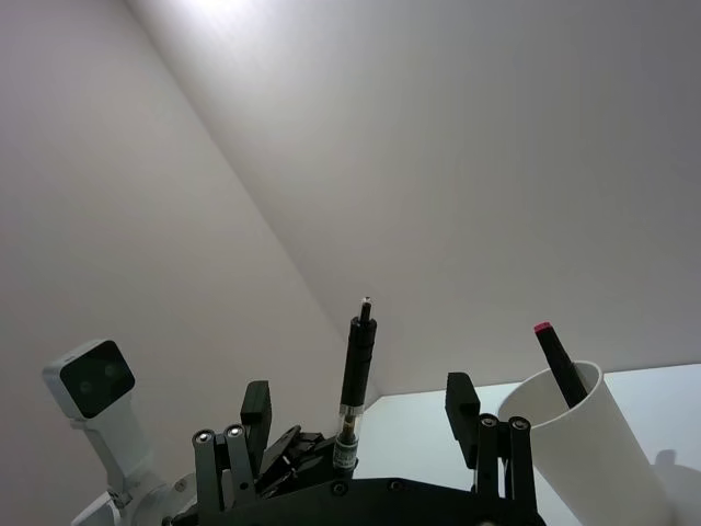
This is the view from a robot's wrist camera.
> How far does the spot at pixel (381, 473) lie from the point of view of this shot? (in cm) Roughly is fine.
67
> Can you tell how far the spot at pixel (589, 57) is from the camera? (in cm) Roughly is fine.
40
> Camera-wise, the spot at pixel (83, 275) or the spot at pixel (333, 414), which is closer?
spot at pixel (83, 275)
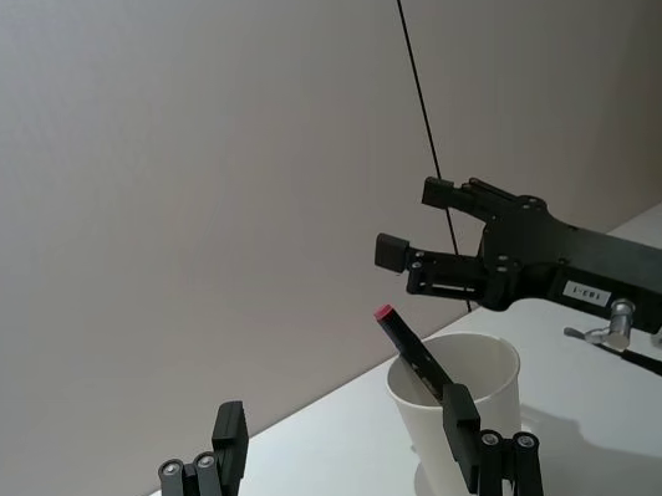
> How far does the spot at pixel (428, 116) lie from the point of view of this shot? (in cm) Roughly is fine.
56
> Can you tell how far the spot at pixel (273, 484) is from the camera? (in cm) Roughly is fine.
43
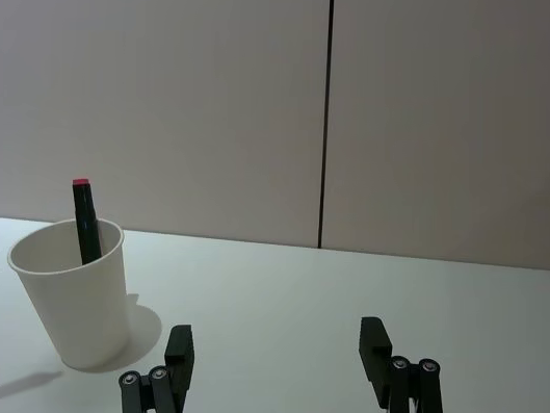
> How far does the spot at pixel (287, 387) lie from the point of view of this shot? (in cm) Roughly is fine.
36
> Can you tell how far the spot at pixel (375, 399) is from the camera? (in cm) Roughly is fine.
35
